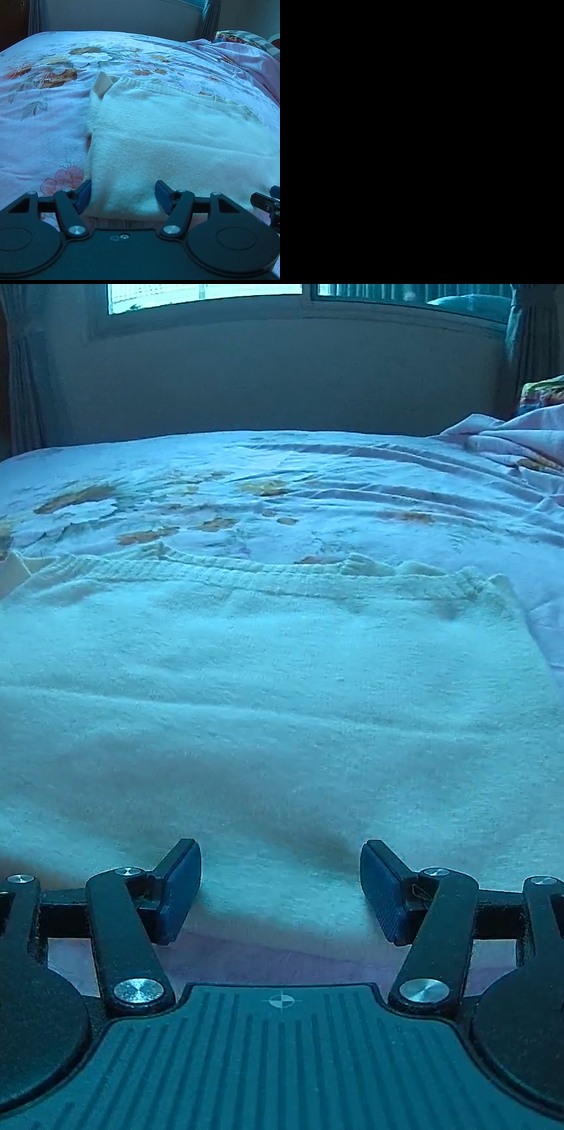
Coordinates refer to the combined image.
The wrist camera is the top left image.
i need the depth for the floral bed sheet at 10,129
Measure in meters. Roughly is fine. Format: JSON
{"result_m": 0.19}
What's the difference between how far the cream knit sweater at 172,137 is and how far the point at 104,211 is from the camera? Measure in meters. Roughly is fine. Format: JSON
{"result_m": 0.08}
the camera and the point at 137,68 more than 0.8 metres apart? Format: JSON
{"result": false}
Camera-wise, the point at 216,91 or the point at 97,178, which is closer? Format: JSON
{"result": "point at 97,178"}
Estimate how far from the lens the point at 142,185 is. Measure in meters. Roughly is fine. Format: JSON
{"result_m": 0.16}
